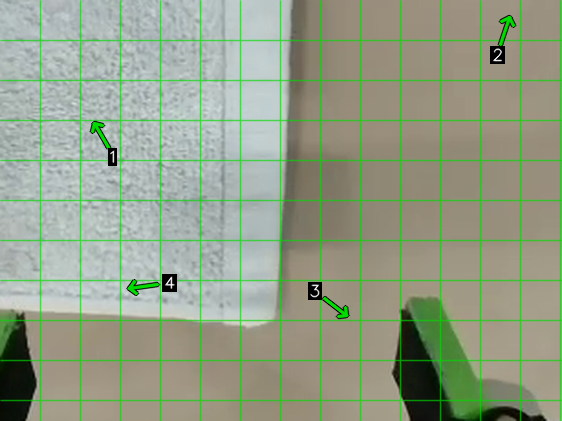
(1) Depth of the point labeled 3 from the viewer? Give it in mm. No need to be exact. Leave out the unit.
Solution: 205
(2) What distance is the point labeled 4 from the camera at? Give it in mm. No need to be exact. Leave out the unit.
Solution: 195
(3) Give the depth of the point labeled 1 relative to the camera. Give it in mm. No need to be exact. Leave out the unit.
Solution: 169
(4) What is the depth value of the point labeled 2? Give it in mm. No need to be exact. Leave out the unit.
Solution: 164
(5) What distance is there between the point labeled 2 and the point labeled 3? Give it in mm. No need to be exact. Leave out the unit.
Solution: 101
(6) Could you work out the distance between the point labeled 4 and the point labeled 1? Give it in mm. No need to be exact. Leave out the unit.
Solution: 53
